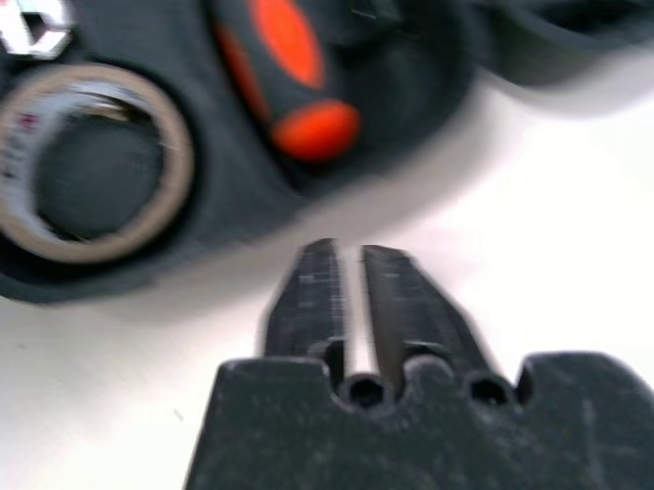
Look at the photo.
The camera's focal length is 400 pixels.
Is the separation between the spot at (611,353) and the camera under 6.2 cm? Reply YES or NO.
NO
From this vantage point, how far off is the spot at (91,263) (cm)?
About 10.6 cm
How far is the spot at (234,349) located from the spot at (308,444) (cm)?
About 6.9 cm
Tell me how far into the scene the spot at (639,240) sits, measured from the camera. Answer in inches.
About 4.9 in
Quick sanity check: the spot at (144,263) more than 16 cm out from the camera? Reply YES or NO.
NO
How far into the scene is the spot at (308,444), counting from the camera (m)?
About 0.049 m
